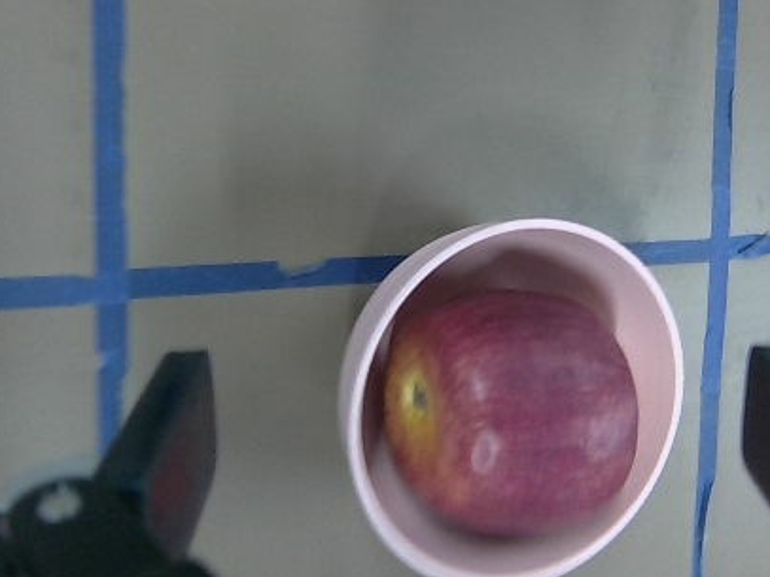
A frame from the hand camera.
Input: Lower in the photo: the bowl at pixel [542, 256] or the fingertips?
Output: The fingertips.
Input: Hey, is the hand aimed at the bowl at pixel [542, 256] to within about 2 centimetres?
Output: No.
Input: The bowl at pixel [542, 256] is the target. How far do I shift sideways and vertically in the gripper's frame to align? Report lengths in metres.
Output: Right: 0.030 metres; down: 0.025 metres.
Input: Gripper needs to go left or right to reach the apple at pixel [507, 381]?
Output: Right.
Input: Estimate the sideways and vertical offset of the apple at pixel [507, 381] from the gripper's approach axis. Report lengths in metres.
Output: Right: 0.015 metres; down: 0.048 metres.
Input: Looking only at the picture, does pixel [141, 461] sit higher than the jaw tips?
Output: No.
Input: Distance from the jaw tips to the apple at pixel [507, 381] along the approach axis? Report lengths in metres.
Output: 0.097 metres.
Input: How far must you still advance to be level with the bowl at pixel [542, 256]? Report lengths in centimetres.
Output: 14.6 centimetres.
